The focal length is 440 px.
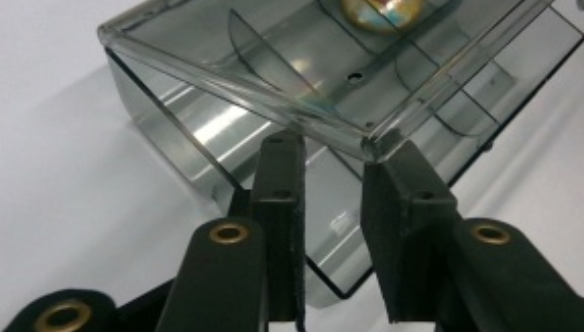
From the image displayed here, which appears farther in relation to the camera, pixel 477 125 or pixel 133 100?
pixel 477 125

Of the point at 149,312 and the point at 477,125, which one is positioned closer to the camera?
the point at 149,312

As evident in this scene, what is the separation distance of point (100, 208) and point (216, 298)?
13.7cm

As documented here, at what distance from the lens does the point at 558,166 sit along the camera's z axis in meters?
0.234

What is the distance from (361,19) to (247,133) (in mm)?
92

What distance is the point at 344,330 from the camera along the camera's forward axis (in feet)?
0.584

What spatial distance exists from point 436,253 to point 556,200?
0.178m

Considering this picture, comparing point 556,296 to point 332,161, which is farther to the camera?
point 332,161

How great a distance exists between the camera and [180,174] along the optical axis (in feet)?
0.634

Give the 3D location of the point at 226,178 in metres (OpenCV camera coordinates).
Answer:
(-0.021, 0.004, 0.145)

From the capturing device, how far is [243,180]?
0.634 feet

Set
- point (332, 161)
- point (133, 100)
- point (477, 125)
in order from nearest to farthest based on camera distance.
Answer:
point (133, 100) → point (332, 161) → point (477, 125)

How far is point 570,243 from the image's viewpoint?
215 mm

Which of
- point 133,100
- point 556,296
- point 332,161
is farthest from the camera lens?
point 332,161

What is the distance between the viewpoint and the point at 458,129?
225 millimetres

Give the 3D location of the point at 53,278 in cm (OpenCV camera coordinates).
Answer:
(-9.1, 4.3, 16.7)

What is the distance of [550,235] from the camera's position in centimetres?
21.5

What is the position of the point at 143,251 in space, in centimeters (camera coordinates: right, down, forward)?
(-6.0, 3.4, 17.7)

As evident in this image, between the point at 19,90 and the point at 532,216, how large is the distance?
9.75 inches

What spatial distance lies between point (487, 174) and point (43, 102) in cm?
21.2

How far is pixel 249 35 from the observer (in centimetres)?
21.4

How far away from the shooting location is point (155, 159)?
0.637 ft

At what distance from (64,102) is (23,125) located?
19mm
